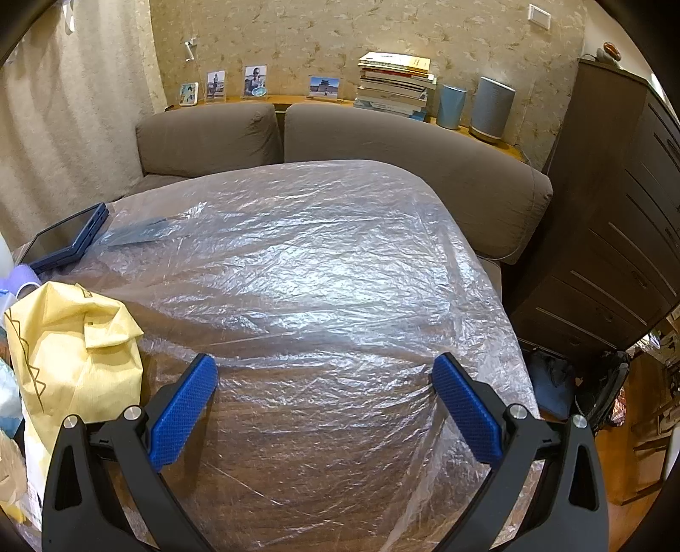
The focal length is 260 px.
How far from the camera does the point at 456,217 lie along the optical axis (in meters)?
0.775

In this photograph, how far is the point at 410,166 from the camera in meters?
0.729

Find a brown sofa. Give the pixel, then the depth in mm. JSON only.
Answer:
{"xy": [383, 145], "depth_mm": 716}

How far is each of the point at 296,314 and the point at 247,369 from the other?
36mm

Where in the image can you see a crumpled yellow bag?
(72, 353)

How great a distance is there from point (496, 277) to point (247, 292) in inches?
36.40

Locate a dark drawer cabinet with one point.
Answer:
[616,212]

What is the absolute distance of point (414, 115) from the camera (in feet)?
2.453

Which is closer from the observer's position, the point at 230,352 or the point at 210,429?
the point at 210,429

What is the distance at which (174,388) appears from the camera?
0.078 metres

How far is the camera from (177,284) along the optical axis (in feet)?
0.450

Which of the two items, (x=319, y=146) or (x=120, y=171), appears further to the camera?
(x=120, y=171)

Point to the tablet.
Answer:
(64, 238)

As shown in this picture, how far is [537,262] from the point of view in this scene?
2.337 ft

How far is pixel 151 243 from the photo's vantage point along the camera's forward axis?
158 millimetres

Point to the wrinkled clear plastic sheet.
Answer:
(298, 263)

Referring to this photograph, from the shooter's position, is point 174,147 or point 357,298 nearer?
point 357,298

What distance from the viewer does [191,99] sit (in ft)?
3.254

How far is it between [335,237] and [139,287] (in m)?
0.131

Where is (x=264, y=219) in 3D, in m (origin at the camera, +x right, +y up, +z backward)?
(-0.042, 0.044, -0.168)

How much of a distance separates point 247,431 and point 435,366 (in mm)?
87

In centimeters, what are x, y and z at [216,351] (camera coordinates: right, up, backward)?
(-5.3, -3.2, -11.5)
